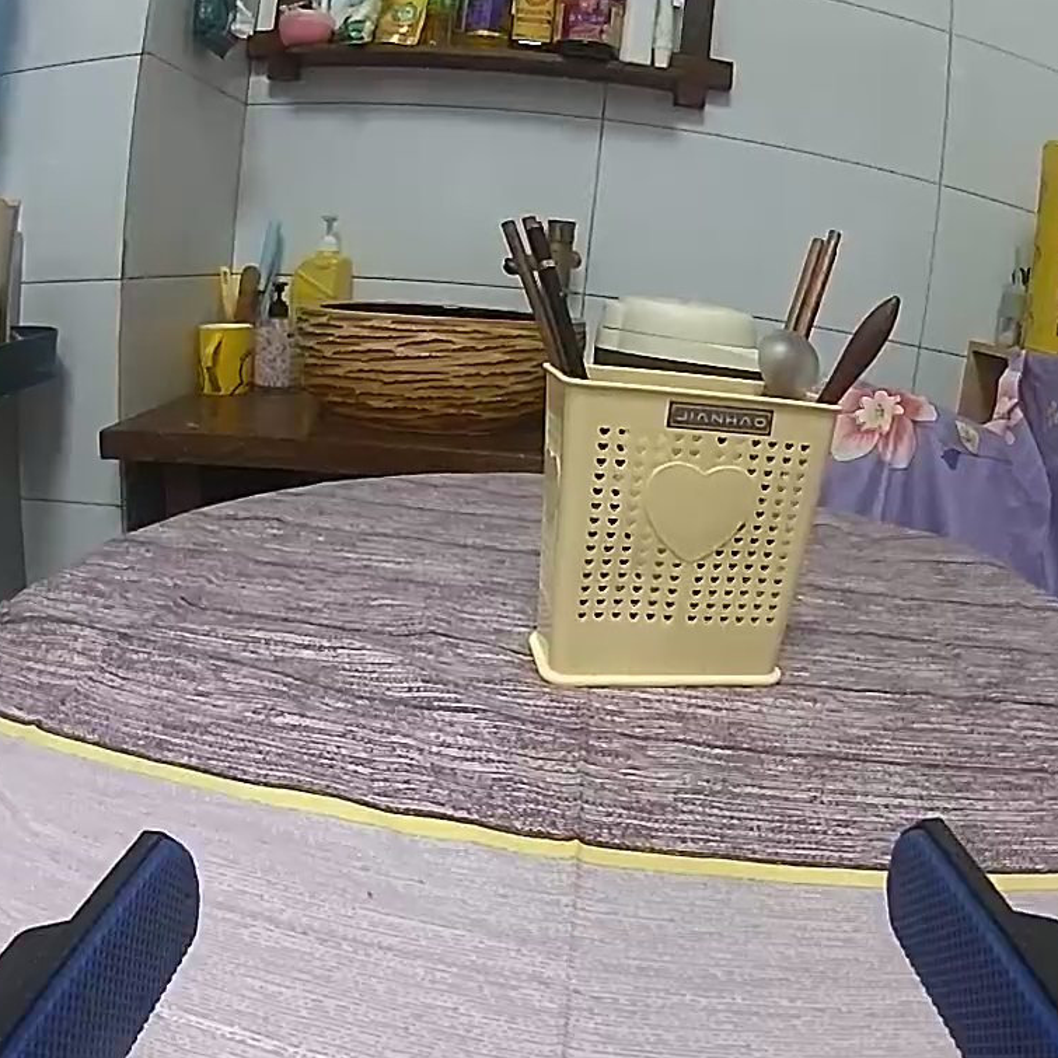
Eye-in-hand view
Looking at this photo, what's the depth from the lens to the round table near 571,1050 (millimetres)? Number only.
221

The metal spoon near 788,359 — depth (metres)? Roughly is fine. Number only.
0.43

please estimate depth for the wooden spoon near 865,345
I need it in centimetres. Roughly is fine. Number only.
39

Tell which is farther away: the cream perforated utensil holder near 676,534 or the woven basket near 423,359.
woven basket

